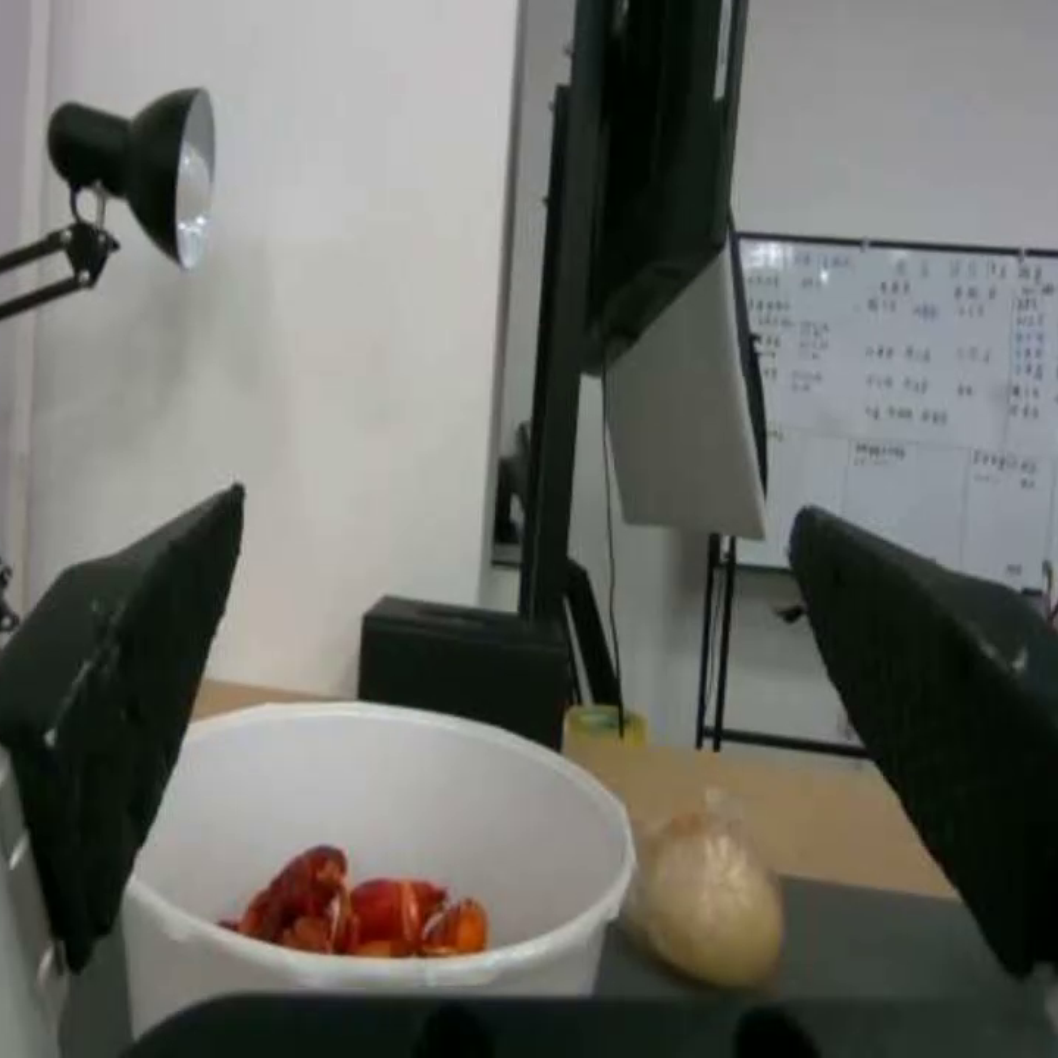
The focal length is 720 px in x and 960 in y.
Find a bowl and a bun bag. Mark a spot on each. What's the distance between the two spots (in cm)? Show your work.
Bowl: at (387, 825), depth ≈ 41.4 cm
Bun bag: at (701, 904), depth ≈ 39.5 cm
Offset across the image ≈ 17.9 cm
Depth offset = 41.4 - 39.5 = 1.9 cm
Distance = √(offset across the image² + depth offset²) = √(17.9² + 1.9²) = 18.0 cm
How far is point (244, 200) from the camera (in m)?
0.813
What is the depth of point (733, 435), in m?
1.735
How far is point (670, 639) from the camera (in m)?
2.955
